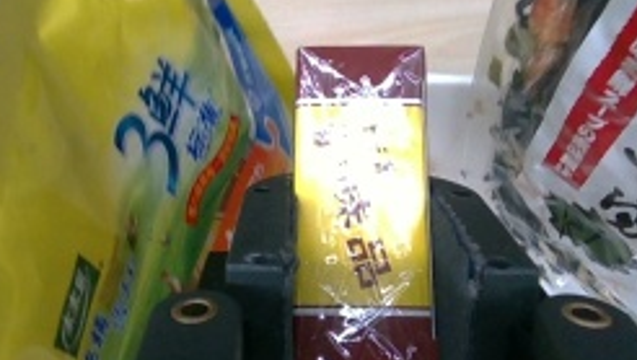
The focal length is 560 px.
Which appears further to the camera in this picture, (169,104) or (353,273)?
(169,104)

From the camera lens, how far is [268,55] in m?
0.20

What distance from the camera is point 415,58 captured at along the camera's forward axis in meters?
0.11

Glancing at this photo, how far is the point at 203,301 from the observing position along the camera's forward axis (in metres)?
0.07

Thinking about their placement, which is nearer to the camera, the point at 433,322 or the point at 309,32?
the point at 433,322

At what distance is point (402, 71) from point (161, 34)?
0.06m

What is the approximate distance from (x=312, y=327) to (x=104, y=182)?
56 millimetres

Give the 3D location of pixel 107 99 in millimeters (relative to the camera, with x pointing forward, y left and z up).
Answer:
(120, 46, 17)

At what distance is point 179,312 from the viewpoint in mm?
70

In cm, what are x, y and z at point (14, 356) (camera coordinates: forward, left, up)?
(8.8, 4.9, -2.8)

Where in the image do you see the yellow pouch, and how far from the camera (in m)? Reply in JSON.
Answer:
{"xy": [102, 151], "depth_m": 0.118}

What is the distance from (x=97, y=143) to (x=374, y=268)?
6.4 centimetres

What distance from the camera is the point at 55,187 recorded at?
0.10 m

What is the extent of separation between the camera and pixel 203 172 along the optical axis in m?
0.15

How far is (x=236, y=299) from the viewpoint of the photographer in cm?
7.5

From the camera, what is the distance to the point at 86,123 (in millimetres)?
114

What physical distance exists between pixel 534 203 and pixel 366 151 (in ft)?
0.38

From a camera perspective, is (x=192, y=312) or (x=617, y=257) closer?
(x=192, y=312)
